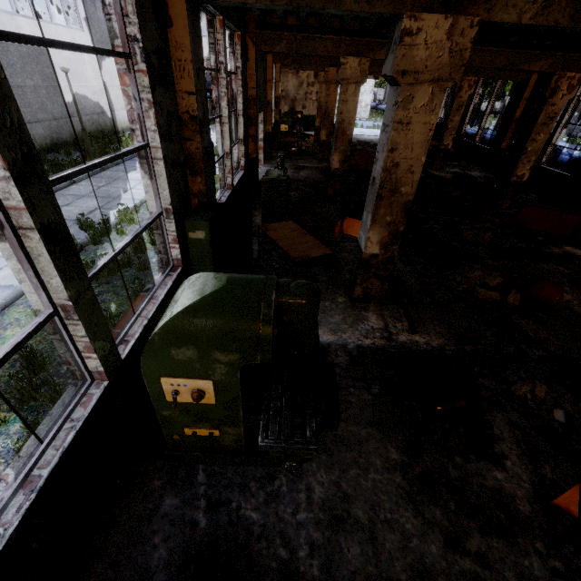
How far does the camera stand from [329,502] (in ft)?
9.14

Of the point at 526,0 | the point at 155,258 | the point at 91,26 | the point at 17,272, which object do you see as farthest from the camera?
the point at 91,26

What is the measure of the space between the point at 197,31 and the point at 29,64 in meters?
14.8

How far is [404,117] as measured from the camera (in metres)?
3.67

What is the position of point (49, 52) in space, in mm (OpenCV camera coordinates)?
(-11026, -10901, 13289)

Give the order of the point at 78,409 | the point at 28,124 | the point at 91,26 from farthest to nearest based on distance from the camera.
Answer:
1. the point at 91,26
2. the point at 28,124
3. the point at 78,409

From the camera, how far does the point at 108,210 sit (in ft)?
28.0

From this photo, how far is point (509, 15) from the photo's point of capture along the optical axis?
10.5ft

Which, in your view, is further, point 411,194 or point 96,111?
point 96,111

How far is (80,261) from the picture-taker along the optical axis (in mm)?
2119

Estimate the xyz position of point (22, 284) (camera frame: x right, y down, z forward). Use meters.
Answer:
(-1.82, -0.04, 1.98)

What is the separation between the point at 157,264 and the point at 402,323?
5.09 metres

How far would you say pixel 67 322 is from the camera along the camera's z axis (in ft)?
7.12

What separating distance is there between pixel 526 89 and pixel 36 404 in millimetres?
19848

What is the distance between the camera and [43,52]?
13.0m

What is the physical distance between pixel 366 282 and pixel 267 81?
12.7 m

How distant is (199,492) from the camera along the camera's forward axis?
2.79 m

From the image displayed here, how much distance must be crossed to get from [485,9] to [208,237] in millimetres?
4048

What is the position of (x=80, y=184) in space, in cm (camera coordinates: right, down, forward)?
(-742, -373, 1026)

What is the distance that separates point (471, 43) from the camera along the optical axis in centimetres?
324

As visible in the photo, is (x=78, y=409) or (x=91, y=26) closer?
(x=78, y=409)

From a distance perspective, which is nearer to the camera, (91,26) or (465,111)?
(91,26)

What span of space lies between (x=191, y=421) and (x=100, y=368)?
2.99 feet
